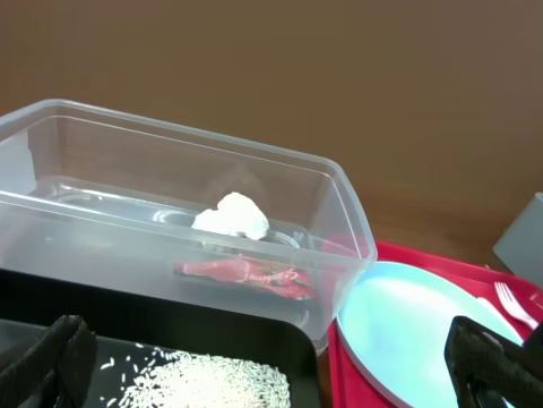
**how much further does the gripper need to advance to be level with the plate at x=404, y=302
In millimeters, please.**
234

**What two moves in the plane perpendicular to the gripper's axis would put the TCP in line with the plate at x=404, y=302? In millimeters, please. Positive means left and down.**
(-141, 191)

